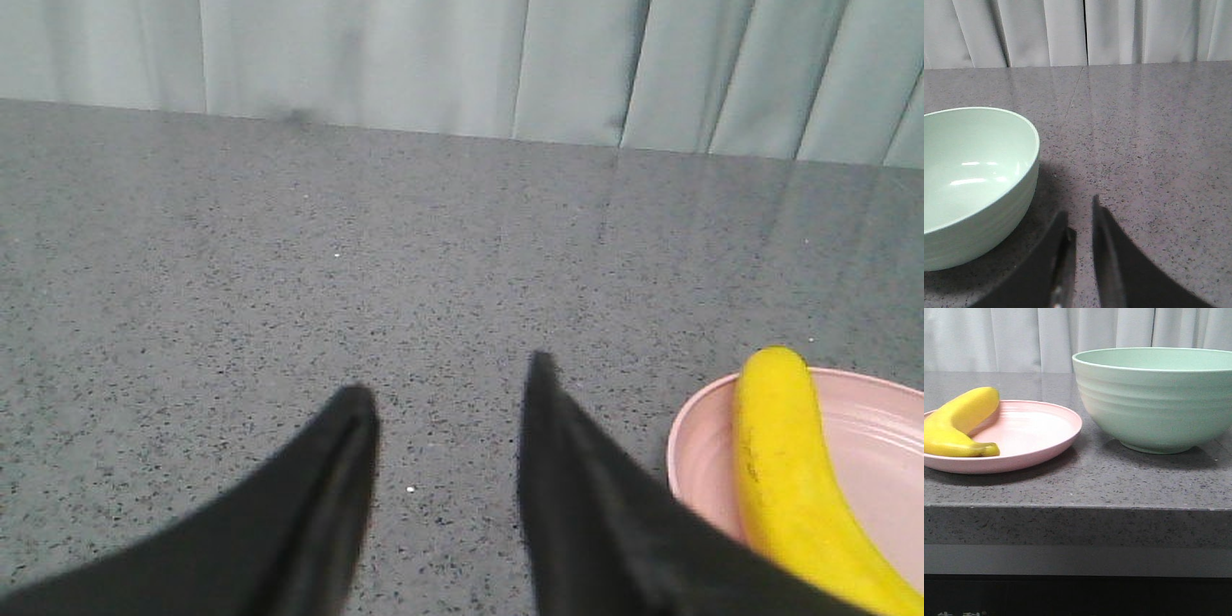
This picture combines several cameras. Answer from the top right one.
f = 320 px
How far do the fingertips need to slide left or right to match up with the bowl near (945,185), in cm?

Roughly 16.5 centimeters left for the bowl near (945,185).

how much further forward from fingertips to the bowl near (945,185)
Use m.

0.246 meters along the approach axis.

